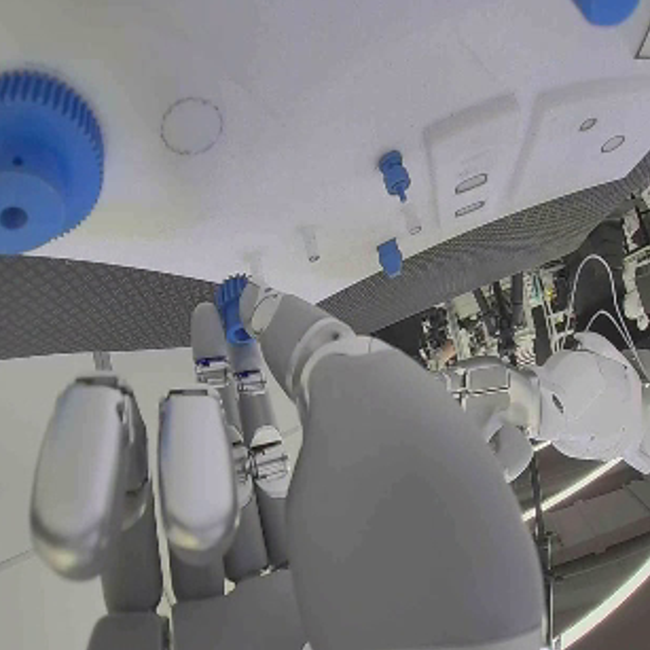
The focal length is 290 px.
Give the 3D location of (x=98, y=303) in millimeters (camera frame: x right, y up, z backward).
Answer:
(-154, 19, -162)

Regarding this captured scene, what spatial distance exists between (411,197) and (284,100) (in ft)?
0.39

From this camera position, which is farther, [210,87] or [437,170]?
[437,170]

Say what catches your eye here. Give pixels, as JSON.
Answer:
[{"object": "blue gear", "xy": [17, 153]}]

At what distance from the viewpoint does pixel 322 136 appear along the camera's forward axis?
0.392 feet

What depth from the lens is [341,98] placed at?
10.2cm

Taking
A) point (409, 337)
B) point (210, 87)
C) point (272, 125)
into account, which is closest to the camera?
point (210, 87)

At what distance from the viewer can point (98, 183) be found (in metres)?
0.08

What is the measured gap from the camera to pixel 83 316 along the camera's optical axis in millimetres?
163

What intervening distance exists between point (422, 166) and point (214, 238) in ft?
0.41

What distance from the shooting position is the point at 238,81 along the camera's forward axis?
82 millimetres

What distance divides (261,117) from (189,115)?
0.03 meters

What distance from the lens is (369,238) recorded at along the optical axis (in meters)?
0.23

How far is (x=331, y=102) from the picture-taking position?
4.05 inches

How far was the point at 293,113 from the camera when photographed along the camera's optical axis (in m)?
0.10

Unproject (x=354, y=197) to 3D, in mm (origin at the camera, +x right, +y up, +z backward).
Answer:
(18, 63, -173)

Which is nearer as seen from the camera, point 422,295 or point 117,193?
point 117,193
